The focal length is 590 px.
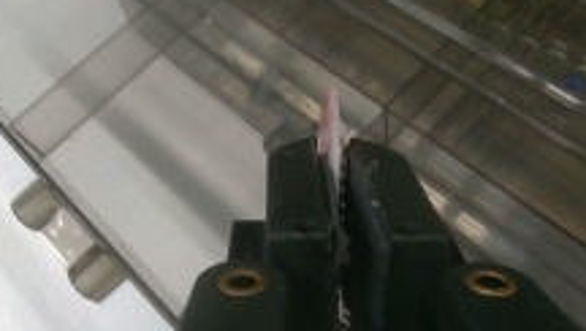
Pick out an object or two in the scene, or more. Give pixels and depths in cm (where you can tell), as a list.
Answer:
- thin pink strip (329, 126)
- smoky drawer box (107, 39): 27.8 cm

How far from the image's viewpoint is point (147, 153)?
24.4cm

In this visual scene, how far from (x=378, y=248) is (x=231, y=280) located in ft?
0.064

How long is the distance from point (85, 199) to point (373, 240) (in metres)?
0.184

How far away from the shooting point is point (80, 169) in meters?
0.245

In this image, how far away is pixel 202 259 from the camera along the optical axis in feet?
0.719

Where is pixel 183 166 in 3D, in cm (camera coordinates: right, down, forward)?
(-4.5, 0.0, 24.0)

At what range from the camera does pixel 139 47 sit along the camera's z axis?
27.3 centimetres

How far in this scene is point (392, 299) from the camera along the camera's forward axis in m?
0.077

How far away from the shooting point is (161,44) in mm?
270

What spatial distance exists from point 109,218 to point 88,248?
0.105 m

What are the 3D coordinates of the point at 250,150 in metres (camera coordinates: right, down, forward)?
(-0.017, -0.006, 0.240)

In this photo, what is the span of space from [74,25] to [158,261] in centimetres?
13.5

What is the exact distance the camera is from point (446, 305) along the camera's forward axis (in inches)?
2.76

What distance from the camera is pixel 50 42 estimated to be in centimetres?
28.1

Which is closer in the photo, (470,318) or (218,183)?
(470,318)
